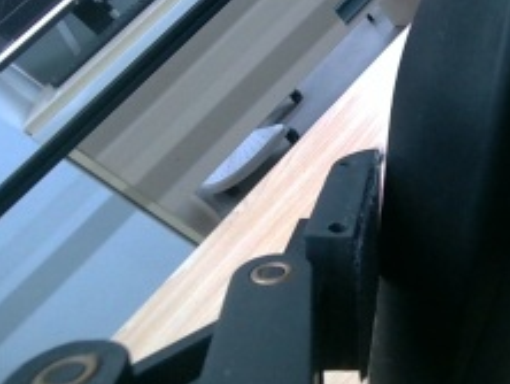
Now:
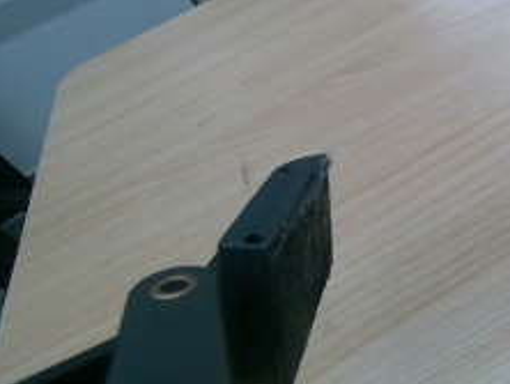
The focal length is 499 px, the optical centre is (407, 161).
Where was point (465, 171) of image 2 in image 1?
out of view
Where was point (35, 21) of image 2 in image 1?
[36, 304]
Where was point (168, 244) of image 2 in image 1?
out of view
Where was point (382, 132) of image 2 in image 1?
out of view
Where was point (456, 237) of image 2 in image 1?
out of view
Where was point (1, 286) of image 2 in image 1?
out of view
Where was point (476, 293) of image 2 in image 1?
out of view
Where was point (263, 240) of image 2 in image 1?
on the gripper
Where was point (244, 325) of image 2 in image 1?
on the gripper
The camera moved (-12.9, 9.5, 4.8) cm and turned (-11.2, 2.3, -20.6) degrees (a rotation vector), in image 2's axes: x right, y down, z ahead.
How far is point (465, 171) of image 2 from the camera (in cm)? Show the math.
In image 1: out of view, so can't triangulate
Depth by eye ≈ 23.8 cm
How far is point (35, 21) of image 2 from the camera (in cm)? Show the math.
In image 1: (36, 304)
Lens distortion: too large to triangulate
Depth by eye ≈ 117.6 cm
